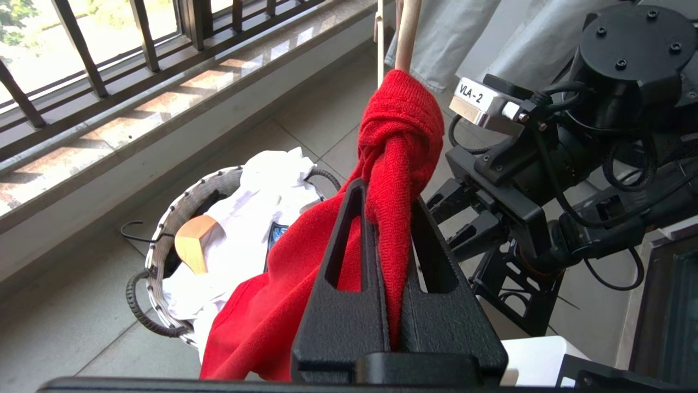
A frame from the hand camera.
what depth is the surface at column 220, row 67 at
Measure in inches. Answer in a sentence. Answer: The depth is 38 inches.
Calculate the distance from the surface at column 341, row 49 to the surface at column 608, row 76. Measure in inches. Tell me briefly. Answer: Approximately 50 inches.
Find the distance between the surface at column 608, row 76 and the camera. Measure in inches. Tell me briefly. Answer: Somewhere near 9 inches.
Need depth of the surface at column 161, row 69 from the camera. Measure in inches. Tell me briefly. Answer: Maybe 33 inches.
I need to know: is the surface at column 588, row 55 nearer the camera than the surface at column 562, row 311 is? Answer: yep
